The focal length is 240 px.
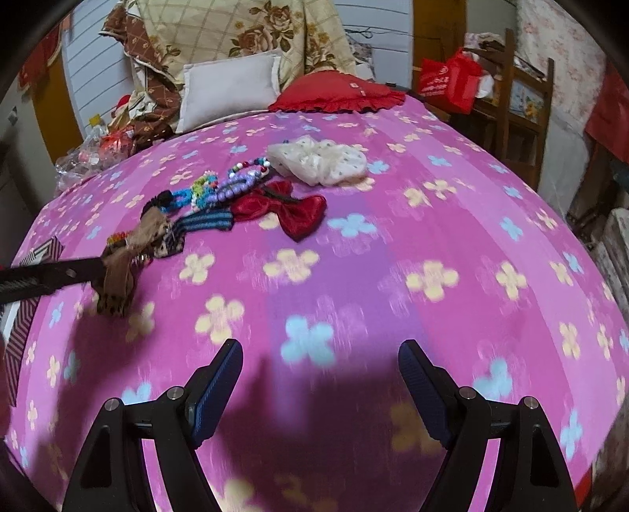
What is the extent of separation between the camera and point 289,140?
0.413 meters

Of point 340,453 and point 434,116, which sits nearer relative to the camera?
point 340,453

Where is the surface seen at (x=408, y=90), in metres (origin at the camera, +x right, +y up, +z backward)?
(0.473, 0.863, -0.973)

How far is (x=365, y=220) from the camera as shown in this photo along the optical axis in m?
0.236

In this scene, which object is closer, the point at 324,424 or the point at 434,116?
the point at 324,424

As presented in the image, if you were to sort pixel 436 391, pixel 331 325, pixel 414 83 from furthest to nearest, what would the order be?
pixel 414 83 > pixel 331 325 > pixel 436 391

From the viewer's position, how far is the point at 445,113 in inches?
31.85

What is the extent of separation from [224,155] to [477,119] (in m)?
1.016

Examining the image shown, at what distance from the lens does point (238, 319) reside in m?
0.168

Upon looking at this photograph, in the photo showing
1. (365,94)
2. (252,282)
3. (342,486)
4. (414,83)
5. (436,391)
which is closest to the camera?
(436,391)

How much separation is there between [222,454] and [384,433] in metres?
0.099

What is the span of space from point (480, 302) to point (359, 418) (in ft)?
0.430

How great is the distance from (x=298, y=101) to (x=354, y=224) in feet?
1.834

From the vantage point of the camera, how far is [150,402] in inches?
2.32

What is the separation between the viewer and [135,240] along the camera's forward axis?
0.202 meters

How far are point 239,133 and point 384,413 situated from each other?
0.568m

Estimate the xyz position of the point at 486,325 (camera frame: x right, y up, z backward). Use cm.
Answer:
(13.1, -5.0, -14.6)

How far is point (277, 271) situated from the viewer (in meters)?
0.198

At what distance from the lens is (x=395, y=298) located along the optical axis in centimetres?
17.1

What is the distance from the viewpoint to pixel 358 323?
16.0cm

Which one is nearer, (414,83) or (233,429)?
(233,429)

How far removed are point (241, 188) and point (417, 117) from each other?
51.9cm

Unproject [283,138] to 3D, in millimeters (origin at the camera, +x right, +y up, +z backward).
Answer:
(-59, 226, -424)
